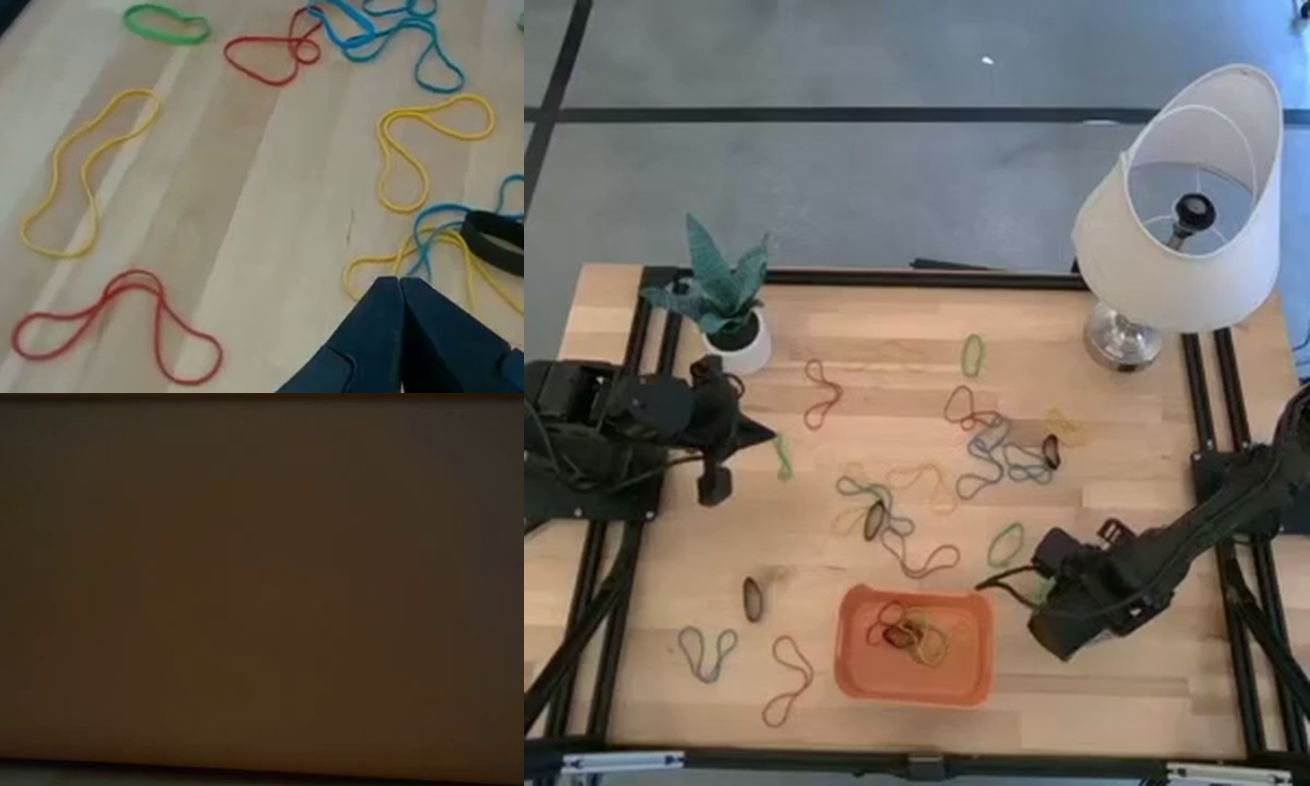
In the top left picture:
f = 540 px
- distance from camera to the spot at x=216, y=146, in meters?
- 0.378 meters
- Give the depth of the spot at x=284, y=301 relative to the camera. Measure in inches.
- 12.2 inches
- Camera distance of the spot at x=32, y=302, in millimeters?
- 330 millimeters
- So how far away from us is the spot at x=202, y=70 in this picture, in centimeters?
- 42.1 centimeters
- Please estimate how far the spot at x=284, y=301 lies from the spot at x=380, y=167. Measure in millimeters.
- 111 millimeters
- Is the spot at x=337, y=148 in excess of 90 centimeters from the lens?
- no
